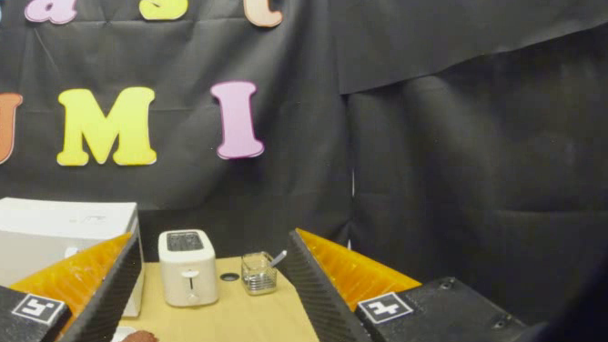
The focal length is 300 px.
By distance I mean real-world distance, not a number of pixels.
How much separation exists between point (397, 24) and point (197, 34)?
0.74 m

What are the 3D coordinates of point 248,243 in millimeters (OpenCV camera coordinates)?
(-191, 310, 1056)

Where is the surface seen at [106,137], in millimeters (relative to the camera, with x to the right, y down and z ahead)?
(-647, -109, 802)

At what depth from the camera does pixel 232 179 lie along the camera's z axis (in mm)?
1007

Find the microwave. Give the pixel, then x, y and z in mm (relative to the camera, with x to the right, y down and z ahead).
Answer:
[41,238], at (-467, 180, 373)

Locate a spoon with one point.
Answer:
(278,257)

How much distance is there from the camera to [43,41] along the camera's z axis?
0.63 m

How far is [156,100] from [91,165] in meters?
0.35

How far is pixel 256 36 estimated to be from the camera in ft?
3.34

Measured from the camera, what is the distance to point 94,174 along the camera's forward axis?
78.7 cm

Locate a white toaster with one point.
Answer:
(188, 267)

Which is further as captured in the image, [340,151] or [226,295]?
[340,151]

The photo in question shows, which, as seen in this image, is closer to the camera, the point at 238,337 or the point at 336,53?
the point at 238,337

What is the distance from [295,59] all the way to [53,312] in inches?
45.90

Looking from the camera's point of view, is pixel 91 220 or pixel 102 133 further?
pixel 102 133

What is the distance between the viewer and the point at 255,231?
106.3 cm

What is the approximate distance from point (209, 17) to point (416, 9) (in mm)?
777

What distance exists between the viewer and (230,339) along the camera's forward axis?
1.619ft

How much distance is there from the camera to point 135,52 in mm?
825

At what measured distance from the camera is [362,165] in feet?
3.62
